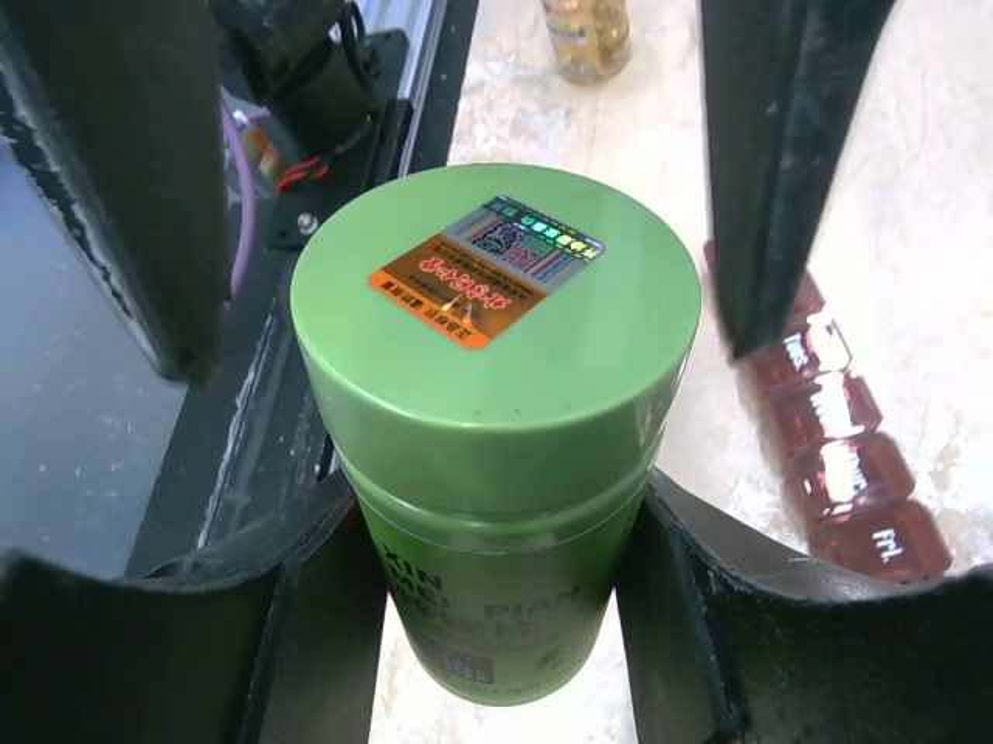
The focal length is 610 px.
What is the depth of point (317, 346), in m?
0.07
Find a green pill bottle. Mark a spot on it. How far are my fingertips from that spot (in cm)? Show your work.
Where the fingertips would meet: at (503, 454), depth ≈ 14.9 cm
Green pill bottle: at (498, 316), depth ≈ 7.2 cm
Forward = object depth − fingertip depth = 7.2 − 14.9 = -7.7 cm
Right of the fingertips ≈ 0.0 cm
Down from the fingertips ≈ -2.5 cm
Straight-line distance = √(forward² + right² + down²) = √((-7.7)² + 0.0² + (-2.5)²) = 8.1 cm
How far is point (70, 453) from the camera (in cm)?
39.6
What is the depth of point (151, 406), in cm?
39.2
